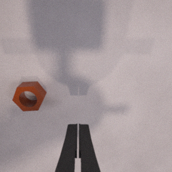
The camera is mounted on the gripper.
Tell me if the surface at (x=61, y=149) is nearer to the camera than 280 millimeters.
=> Yes.
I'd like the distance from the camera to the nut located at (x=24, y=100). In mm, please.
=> 123 millimeters.
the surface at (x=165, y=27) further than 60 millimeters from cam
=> Yes.
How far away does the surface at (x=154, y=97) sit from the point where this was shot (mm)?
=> 140 millimeters.
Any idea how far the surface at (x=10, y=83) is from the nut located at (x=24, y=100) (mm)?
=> 22 millimeters.
